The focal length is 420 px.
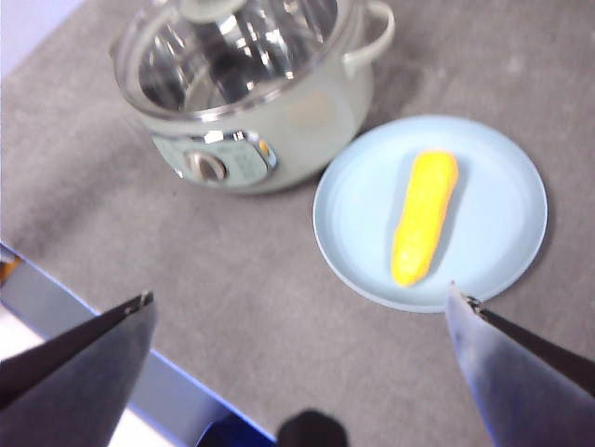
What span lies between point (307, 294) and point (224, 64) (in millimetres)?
273

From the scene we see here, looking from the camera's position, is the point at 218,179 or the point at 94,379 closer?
the point at 94,379

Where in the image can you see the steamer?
(246,93)

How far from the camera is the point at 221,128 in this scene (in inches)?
13.27

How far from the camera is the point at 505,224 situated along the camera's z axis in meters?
0.364

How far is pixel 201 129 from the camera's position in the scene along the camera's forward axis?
1.109 feet

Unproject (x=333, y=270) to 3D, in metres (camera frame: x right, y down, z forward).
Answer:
(0.025, 0.043, 0.373)

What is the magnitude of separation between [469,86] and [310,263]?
255 millimetres

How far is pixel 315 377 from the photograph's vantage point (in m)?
0.351

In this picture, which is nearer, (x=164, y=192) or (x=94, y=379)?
(x=94, y=379)

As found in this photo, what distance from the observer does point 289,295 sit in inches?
15.43

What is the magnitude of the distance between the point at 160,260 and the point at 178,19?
249 millimetres

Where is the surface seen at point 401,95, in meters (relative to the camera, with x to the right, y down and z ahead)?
(0.107, -0.141, 0.469)

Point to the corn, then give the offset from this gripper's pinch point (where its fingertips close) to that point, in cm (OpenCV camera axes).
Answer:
(423, 218), offset (10.0, -2.9, 22.1)

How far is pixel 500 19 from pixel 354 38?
23.7 centimetres

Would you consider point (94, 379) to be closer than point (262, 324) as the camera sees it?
Yes

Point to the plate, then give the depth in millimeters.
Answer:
[502,196], 377 millimeters

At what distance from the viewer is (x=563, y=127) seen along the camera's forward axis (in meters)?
0.398

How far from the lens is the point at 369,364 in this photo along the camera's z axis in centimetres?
34.4

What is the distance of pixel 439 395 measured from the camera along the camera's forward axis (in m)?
0.093
